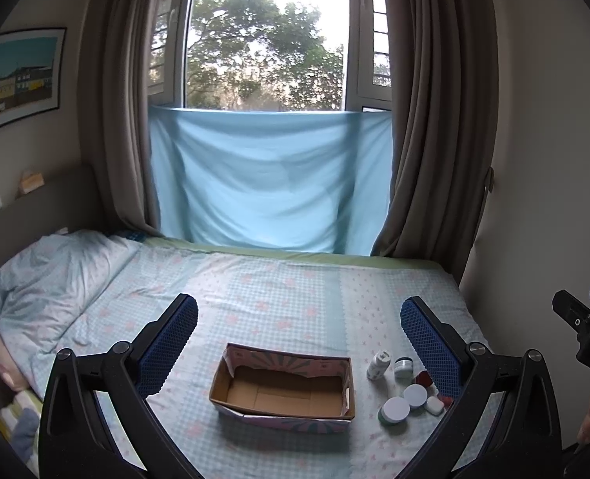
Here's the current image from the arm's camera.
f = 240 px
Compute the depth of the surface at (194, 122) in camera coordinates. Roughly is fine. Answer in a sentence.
The camera sees the surface at (194, 122) at a depth of 1056 mm.

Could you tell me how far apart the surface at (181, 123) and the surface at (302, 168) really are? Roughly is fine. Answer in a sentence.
The surface at (302, 168) lies at a distance from the surface at (181, 123) of about 689 mm.

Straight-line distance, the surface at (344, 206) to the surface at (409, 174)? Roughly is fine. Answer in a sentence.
A string stretched from the surface at (344, 206) to the surface at (409, 174) would measure 412 mm.

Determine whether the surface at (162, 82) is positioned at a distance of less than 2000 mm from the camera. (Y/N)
Y

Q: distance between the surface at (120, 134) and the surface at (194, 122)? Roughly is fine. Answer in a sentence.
Taking depth into account, the surface at (120, 134) and the surface at (194, 122) are 395 mm apart.

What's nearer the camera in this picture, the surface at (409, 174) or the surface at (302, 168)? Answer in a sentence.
The nearer to the camera, of the surface at (409, 174) and the surface at (302, 168), is the surface at (409, 174).

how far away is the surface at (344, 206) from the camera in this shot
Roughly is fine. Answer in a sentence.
The scene depth at the surface at (344, 206) is 1207 mm.

